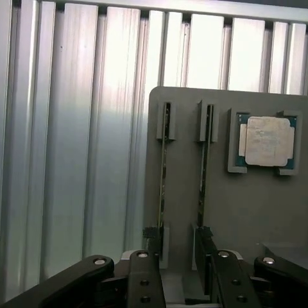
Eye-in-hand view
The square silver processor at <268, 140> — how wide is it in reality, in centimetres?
4.8 centimetres.
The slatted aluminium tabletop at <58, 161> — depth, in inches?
9.3 inches.
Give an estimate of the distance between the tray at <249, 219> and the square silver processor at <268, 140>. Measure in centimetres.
7.5 centimetres.
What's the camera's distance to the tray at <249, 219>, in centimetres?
23.5 centimetres.
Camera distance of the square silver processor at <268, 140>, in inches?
8.7 inches.
